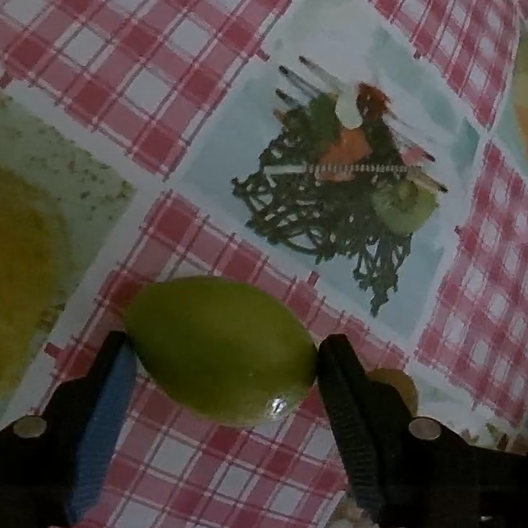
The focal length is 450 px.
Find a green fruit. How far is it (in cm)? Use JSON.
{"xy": [220, 343], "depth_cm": 10.1}
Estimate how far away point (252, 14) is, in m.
0.15
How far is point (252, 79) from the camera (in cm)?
15.2
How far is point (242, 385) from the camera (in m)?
0.10
